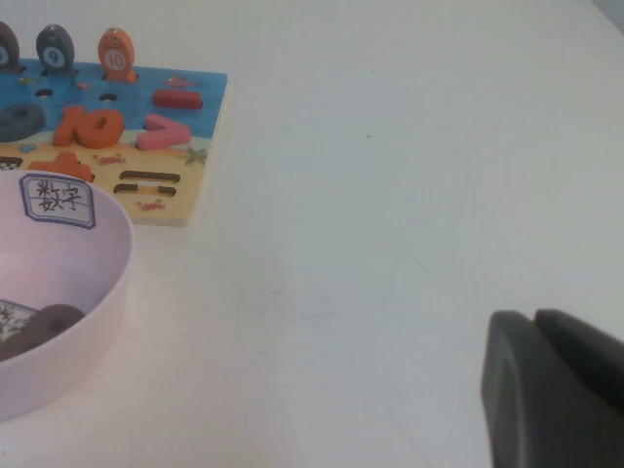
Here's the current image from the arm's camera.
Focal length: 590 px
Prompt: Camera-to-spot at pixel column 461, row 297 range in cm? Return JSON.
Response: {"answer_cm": 30.5}

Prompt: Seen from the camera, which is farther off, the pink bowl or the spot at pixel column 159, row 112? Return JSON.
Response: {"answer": "spot at pixel column 159, row 112"}

